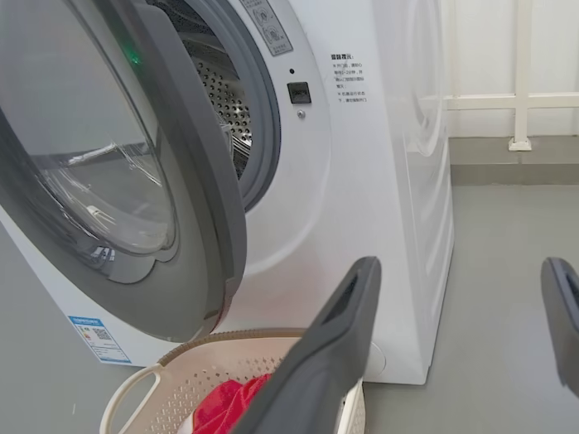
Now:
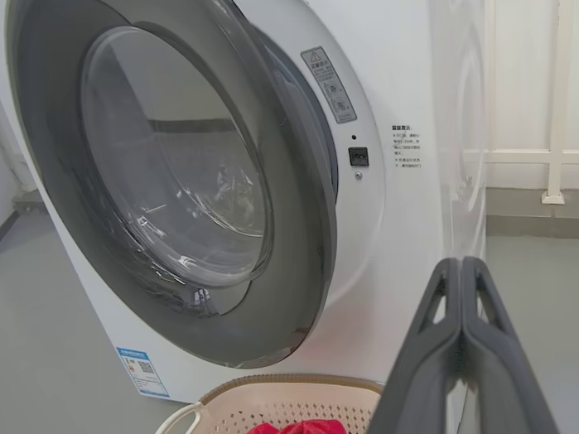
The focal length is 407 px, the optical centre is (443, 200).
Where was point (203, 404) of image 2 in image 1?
[162, 366]
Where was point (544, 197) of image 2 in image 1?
[511, 144]
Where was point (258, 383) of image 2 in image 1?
[220, 341]
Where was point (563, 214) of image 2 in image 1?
[530, 161]
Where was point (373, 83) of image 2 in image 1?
[307, 6]
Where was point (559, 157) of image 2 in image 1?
[525, 102]
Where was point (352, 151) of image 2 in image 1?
[291, 87]
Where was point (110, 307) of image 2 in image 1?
[54, 274]
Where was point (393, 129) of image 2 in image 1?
[333, 59]
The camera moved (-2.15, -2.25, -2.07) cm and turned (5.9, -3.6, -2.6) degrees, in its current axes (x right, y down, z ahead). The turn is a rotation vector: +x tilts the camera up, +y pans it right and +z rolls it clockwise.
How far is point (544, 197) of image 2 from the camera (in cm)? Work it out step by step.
In image 1: (511, 144)
Lens distortion: small
Corrected for the turn = (511, 144) rotated by (-5.9, 3.6, 2.6) degrees = (538, 190)
Shift in y = 190 − 197 = -7 px, too small to triangulate
Depth ≈ 119.7 cm
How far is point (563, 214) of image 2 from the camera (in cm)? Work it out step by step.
In image 1: (530, 161)
Lens distortion: small
Corrected for the turn = (530, 161) rotated by (-5.9, 3.6, 2.6) degrees = (557, 207)
Shift in y = 207 − 214 = -7 px, too small to triangulate
Depth ≈ 115.6 cm
